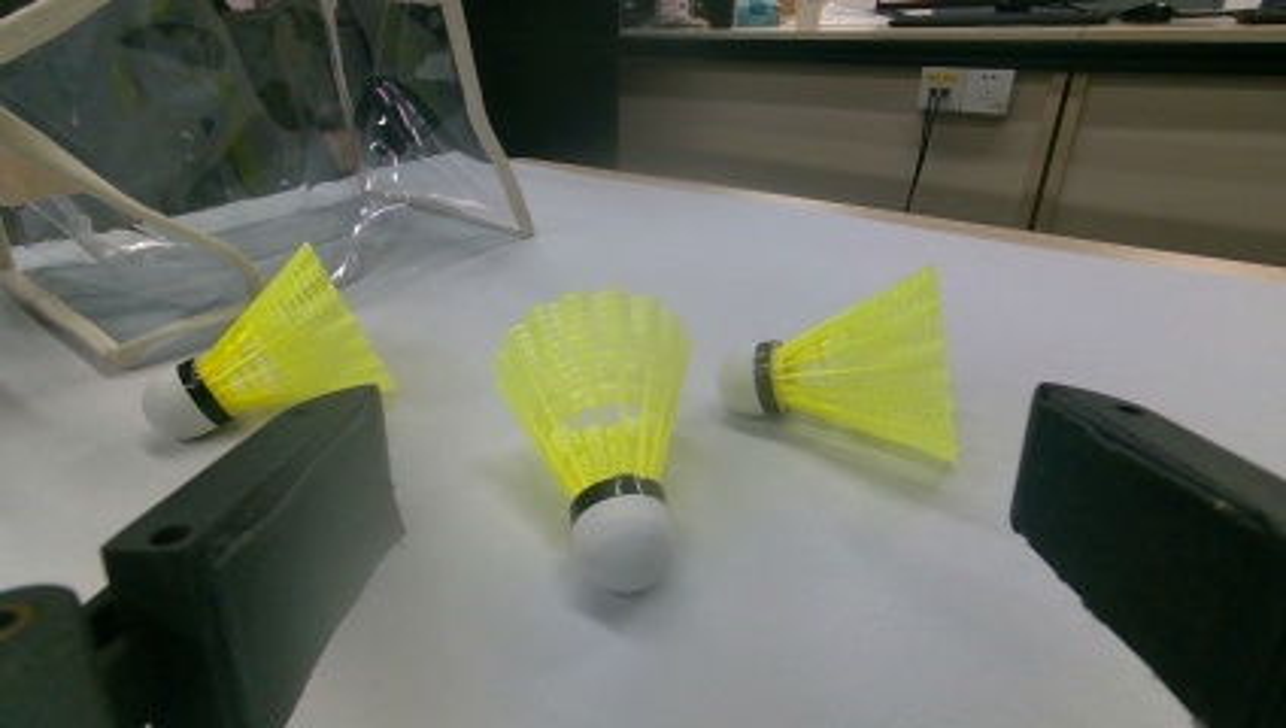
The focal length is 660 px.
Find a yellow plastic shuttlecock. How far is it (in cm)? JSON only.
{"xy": [592, 362], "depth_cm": 19.1}
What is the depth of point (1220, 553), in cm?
5.9
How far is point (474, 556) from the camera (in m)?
0.187
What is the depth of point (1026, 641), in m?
0.156
